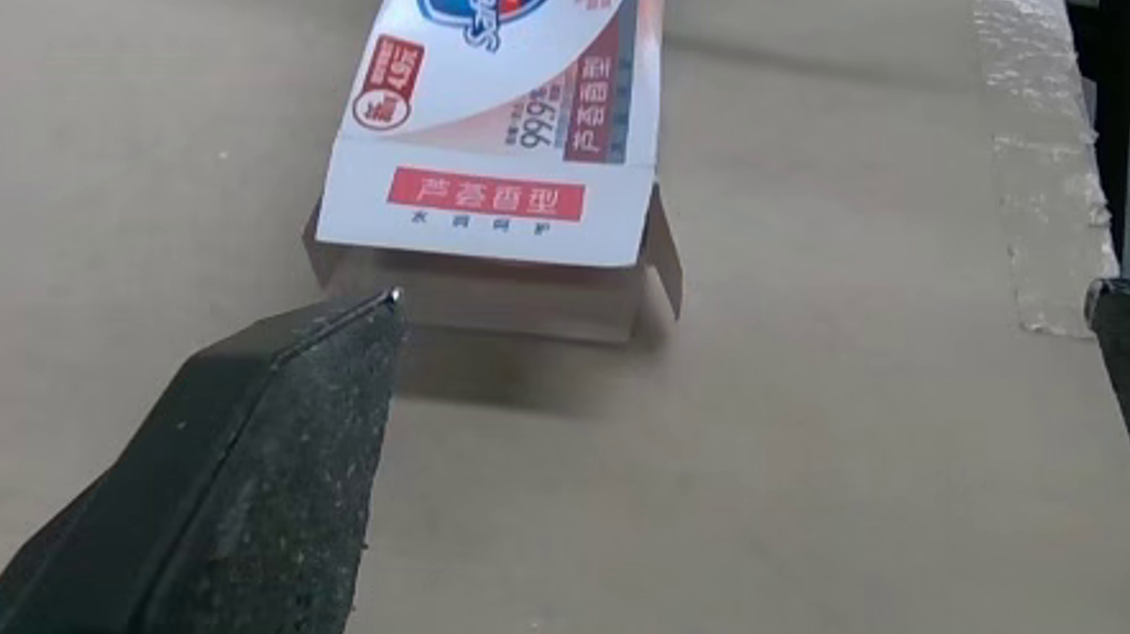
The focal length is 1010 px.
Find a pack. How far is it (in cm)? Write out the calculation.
Pixel: (507, 52)
Endpoints: (374, 26), (660, 65)
Size in pixels = sqrt((660 - 374)**2 + (65 - 26)**2) = 289 px
Real size ~ 5.7 cm
Distance = focal length * real size / size in pixels = 1010 * 5.7 / 289 = 19.9 cm
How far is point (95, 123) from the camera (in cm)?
21.8
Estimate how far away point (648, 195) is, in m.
0.176
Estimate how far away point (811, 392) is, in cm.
19.3
